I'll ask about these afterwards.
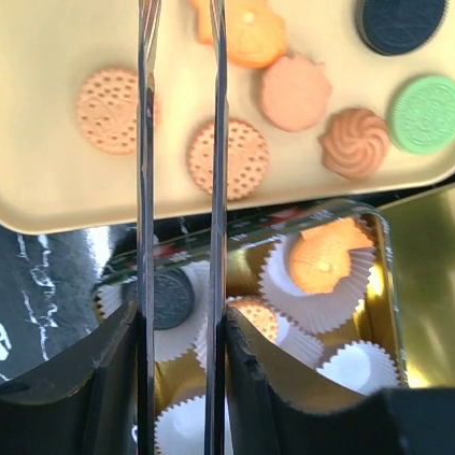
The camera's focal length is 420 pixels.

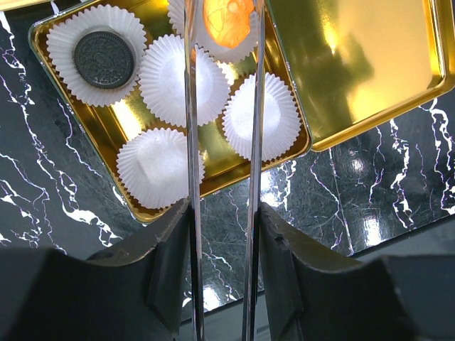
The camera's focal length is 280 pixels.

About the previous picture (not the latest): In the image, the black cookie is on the right.
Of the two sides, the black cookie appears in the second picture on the left.
